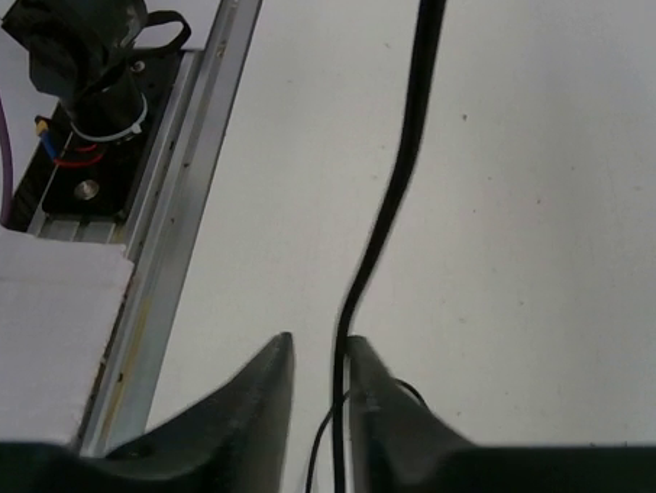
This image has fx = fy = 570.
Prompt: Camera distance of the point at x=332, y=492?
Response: Looks like 33.1 cm.

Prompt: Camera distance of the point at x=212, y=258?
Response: Looks like 43.2 cm.

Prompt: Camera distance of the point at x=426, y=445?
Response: Looks like 7.7 cm.

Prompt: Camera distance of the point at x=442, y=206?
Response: Looks like 44.7 cm.

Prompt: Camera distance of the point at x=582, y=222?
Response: Looks like 43.1 cm.

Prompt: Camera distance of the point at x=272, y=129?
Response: Looks like 50.6 cm.

